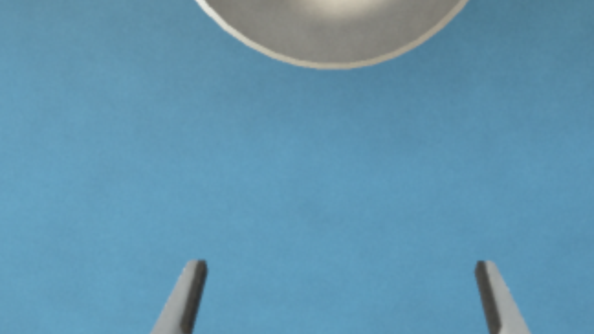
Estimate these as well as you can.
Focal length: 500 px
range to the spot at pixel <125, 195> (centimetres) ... 38
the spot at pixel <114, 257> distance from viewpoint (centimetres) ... 43
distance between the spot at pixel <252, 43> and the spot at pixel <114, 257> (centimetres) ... 27
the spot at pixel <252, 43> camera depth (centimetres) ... 24
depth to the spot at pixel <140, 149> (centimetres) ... 35
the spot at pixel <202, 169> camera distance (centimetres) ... 36
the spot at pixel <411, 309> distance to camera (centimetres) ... 45
